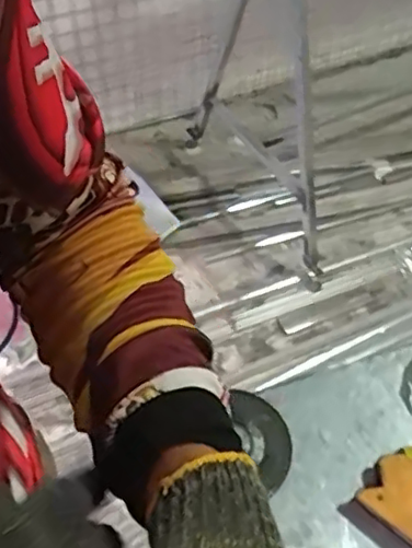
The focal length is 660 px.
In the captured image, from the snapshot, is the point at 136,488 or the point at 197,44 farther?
the point at 197,44

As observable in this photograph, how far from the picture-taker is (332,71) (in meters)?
2.055

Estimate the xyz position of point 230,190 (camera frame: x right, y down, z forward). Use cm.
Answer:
(6.8, -22.8, 179.7)

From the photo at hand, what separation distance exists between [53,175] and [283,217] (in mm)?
1364

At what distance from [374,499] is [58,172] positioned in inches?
13.41

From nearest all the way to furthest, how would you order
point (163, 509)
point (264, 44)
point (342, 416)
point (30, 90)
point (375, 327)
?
1. point (163, 509)
2. point (30, 90)
3. point (342, 416)
4. point (375, 327)
5. point (264, 44)

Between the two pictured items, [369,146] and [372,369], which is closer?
[372,369]

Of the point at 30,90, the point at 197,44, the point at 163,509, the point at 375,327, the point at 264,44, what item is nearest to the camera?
the point at 163,509

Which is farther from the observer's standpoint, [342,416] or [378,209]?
[378,209]

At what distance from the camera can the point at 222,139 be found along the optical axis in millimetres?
1828

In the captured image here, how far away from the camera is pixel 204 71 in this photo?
1.779 m

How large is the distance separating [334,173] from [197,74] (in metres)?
0.472

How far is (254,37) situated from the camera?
1.962 metres

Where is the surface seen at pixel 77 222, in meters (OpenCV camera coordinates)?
(-0.073, -0.030, 0.379)

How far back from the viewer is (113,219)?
15.31 inches

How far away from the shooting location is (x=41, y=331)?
1.276 ft

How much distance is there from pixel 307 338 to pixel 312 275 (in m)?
0.154

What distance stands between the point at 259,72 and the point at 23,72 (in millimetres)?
1800

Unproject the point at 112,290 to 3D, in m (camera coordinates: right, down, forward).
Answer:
(-0.050, 0.008, 0.362)

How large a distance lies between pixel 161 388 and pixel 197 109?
1638mm

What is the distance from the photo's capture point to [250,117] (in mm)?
2083

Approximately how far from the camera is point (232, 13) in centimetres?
170.5

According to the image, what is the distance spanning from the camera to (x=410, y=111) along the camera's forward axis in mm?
2066
